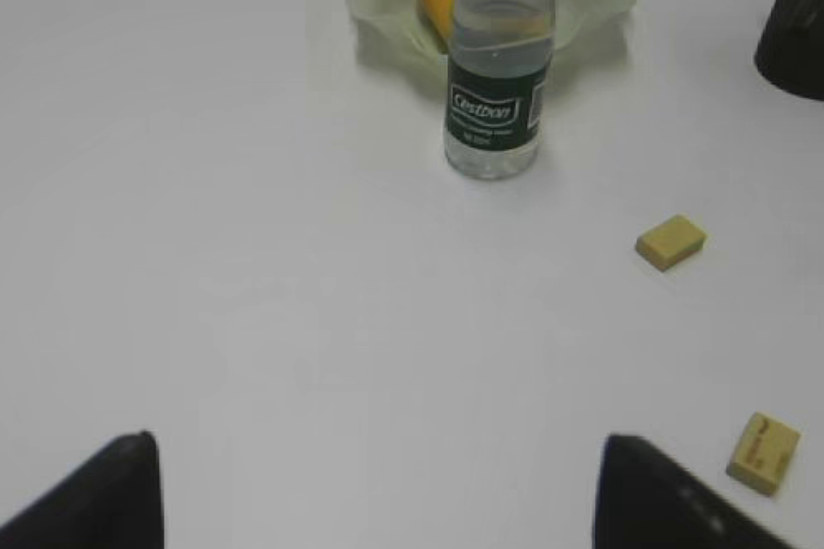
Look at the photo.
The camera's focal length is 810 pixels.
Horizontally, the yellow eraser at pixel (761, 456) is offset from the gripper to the right.
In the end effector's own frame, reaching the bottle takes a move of 7.1 cm to the right, 5.2 cm up and 34.9 cm forward.
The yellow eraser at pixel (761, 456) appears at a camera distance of 36.4 cm.
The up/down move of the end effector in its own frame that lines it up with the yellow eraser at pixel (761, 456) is 13.4 cm down.
